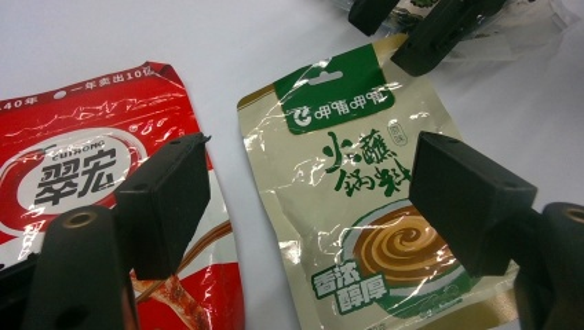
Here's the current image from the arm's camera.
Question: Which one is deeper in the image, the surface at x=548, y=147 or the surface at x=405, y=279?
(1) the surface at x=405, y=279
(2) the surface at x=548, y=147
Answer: 2

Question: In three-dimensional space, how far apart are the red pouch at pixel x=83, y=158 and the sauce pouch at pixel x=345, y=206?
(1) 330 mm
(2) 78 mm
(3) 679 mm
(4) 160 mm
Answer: 4

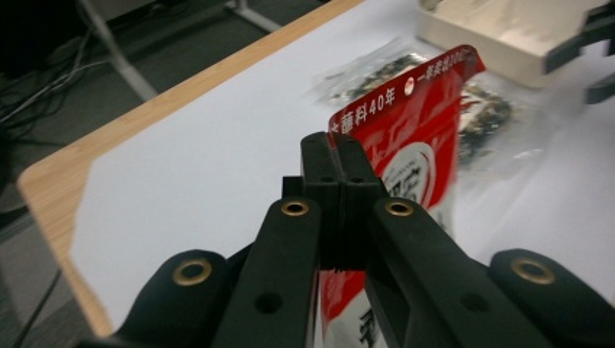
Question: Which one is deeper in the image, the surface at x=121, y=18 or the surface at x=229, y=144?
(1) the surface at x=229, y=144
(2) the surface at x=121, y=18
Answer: 2

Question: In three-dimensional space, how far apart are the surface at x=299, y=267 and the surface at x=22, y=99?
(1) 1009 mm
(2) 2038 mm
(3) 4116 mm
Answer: 2

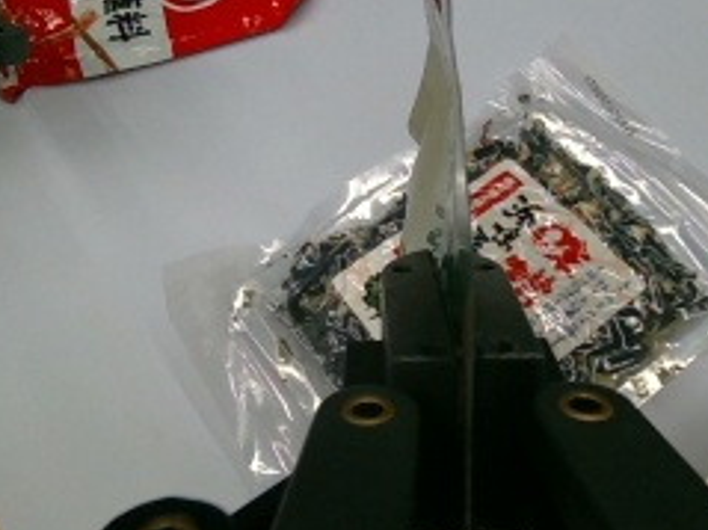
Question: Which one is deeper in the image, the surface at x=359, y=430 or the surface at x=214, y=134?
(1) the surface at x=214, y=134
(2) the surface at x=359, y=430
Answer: 1

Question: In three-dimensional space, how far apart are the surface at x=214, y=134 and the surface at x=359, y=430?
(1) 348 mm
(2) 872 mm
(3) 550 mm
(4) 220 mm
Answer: 1

